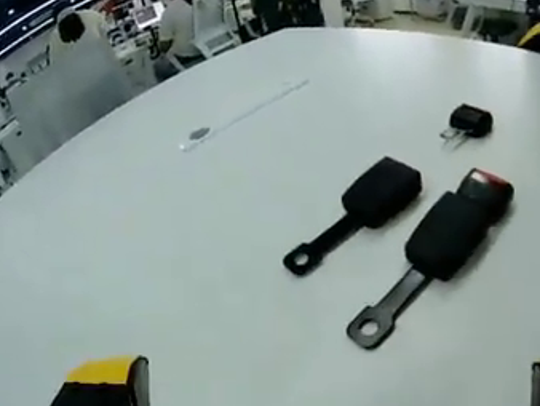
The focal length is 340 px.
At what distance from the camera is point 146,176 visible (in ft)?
1.745

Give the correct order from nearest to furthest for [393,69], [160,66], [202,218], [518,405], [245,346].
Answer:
[518,405], [245,346], [202,218], [393,69], [160,66]

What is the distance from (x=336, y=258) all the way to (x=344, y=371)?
0.356 ft

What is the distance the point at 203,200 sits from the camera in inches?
16.87

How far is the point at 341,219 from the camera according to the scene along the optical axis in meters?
0.320

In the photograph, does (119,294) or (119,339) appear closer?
(119,339)

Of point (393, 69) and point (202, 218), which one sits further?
point (393, 69)

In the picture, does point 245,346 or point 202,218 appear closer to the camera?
point 245,346

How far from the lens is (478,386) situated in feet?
0.563

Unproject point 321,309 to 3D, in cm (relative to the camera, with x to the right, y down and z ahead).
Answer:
(4.0, 8.6, 26.3)

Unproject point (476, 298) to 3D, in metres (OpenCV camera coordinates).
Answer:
(0.158, 0.076, 0.221)

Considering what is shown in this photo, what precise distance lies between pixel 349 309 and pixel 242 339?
9.1 cm

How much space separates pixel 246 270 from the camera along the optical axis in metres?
0.319

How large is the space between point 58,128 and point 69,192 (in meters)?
0.542

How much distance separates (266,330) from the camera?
0.264 metres

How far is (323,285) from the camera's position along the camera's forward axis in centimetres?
28.1

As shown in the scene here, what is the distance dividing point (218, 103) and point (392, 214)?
496mm

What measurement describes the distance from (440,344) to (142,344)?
0.844ft

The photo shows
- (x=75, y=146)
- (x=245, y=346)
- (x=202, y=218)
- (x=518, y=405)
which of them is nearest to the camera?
(x=518, y=405)

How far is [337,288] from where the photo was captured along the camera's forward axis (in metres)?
0.274

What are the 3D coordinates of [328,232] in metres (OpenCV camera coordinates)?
(0.054, 0.028, 0.313)

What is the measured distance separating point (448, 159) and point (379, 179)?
11.1 cm

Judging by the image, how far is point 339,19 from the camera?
351.0cm
